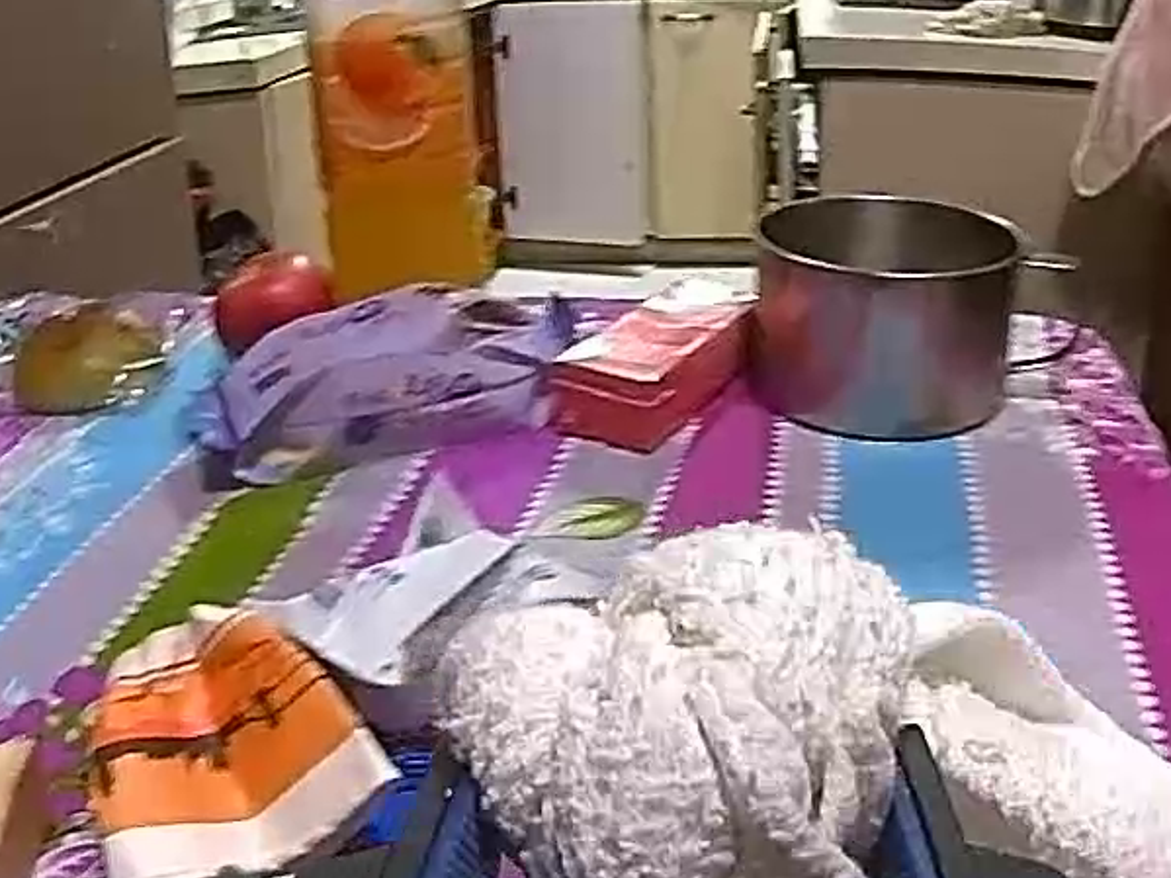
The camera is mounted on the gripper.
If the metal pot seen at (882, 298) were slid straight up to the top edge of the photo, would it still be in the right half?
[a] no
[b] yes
b
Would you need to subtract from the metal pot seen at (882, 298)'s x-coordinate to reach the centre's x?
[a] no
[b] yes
b
